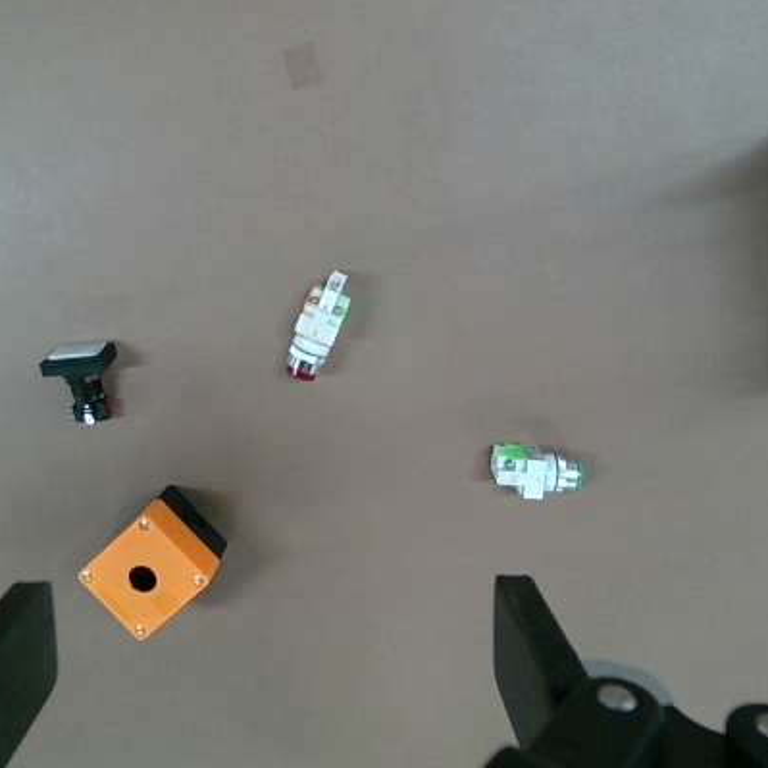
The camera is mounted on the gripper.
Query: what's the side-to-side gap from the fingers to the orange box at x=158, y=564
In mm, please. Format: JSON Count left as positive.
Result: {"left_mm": 115}
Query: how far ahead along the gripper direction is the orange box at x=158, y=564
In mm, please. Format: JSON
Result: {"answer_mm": 379}
